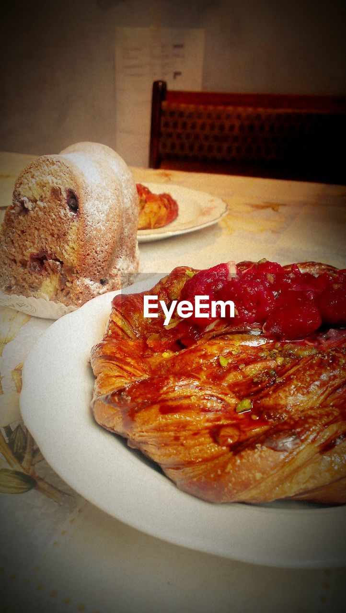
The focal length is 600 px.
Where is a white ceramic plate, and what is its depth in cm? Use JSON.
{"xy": [187, 212], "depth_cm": 90.6}
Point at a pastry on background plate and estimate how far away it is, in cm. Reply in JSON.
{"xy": [155, 208], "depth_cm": 83.2}
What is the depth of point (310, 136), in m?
1.271
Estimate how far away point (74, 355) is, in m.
0.531
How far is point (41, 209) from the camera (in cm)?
59.3
